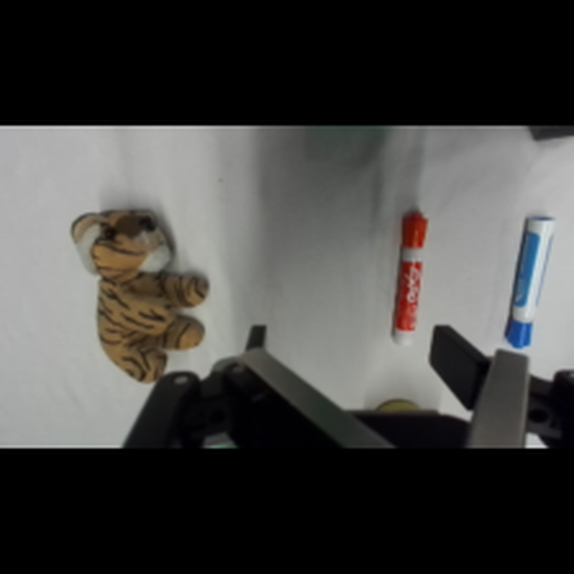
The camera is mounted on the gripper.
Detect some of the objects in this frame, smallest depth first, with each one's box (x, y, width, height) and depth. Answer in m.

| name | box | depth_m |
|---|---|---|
| tiger plush toy | [72, 210, 136, 172] | 0.239 |
| red marker | [395, 213, 33, 133] | 0.272 |
| blue marker | [507, 218, 49, 130] | 0.276 |
| yellow round object | [377, 400, 43, 13] | 0.341 |

